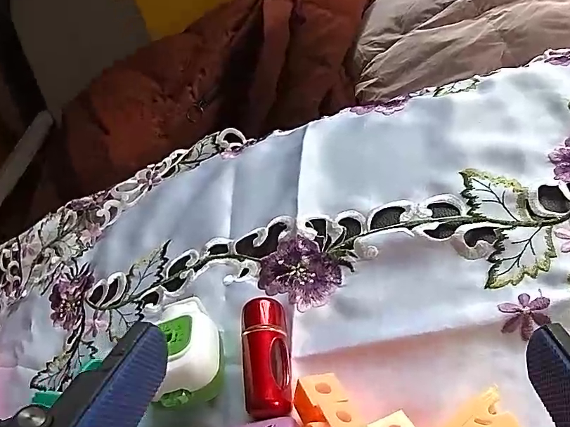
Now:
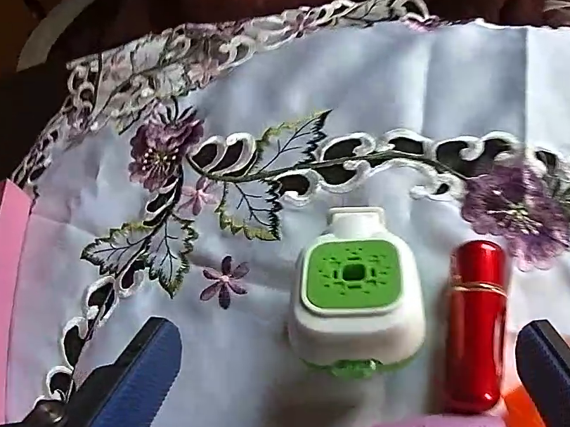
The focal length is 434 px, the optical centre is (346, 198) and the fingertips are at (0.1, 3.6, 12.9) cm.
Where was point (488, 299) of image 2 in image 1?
[262, 335]
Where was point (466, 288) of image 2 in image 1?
[248, 332]
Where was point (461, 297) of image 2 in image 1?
[246, 339]
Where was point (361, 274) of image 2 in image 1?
[169, 338]
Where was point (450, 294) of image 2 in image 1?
[243, 340]
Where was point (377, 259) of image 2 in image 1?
[180, 327]
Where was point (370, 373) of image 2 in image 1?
[187, 402]
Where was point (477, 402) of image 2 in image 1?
[268, 408]
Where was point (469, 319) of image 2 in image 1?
[251, 352]
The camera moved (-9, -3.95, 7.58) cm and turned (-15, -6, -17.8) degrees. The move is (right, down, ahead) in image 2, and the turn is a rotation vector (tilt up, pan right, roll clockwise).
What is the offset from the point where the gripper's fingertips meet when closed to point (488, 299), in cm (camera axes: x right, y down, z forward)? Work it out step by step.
Match in image 1: (262, 335)
Lens distortion: too large to triangulate
Estimated depth ≈ 16.5 cm
Right of the camera ≈ 5.7 cm
Down from the camera ≈ 4.1 cm
From the fingertips = (right, down, depth) - fingertips = (5.7, 4.1, 16.5) - (0.1, 3.6, 12.9) = (5.6, 0.5, 3.6) cm
Would closing now pinch that exact spot? no
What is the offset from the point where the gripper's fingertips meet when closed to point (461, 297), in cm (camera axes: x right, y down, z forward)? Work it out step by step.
Match in image 1: (246, 339)
Lens distortion: too large to triangulate
Estimated depth ≈ 16.9 cm
Right of the camera ≈ 4.7 cm
Down from the camera ≈ 4.0 cm
From the fingertips = (right, down, depth) - fingertips = (4.7, 4.0, 16.9) - (0.1, 3.6, 12.9) = (4.6, 0.4, 4.0) cm
Would closing now pinch that exact spot? no
